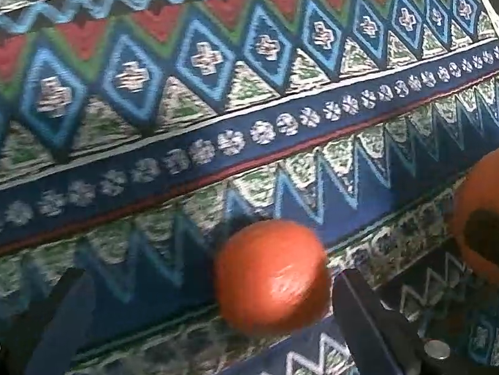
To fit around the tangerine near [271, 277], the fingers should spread 42mm.
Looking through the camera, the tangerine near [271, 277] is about 122mm away.
